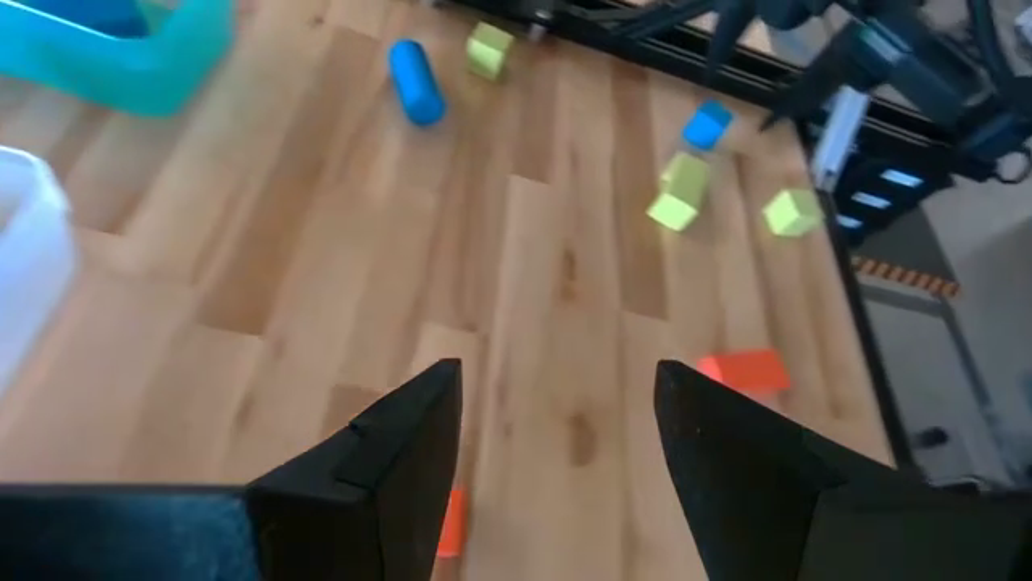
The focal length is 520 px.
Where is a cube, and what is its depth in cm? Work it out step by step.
Location: (794, 215)
Edge pixels: (782, 191), (803, 233)
Size in the image = √((803 − 782)² + (233 − 191)²) = 47 px
Actual size ≈ 4.3 cm
Depth = focal length × actual size ÷ size in the image = 520 × 4.3 ÷ 47 = 47.6 cm
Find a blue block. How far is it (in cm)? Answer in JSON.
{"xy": [421, 97], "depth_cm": 39.5}
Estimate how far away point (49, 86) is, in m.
0.331
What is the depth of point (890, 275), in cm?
200.0
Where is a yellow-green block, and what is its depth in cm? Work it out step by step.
Location: (674, 207)
Edge pixels: (660, 184), (702, 200)
Size in the image = √((702 − 660)² + (200 − 184)²) = 45 px
Actual size ≈ 3.7 cm
Depth = focal length × actual size ÷ size in the image = 520 × 3.7 ÷ 45 = 42.8 cm
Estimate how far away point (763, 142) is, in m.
0.548
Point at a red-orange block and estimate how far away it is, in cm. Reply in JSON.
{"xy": [750, 372], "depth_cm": 37.3}
